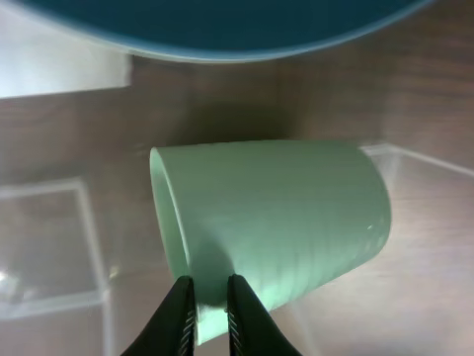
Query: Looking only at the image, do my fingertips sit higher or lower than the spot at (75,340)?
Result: higher
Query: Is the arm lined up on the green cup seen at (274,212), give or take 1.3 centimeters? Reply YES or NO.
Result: NO
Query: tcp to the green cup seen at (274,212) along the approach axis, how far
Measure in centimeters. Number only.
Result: 2.3
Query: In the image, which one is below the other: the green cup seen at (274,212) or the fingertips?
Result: the fingertips
